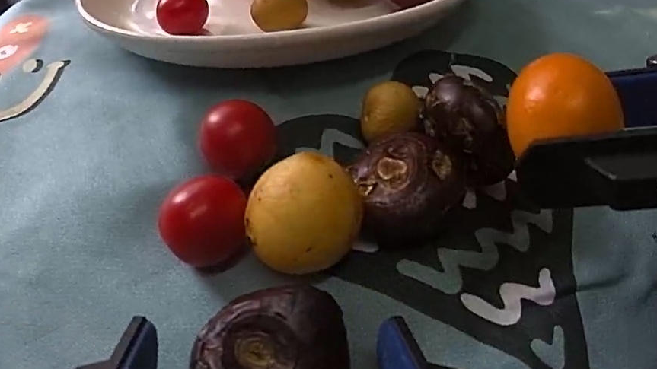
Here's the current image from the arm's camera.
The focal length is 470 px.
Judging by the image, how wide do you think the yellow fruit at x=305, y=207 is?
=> About 36 millimeters.
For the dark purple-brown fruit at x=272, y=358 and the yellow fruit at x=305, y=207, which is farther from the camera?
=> The yellow fruit.
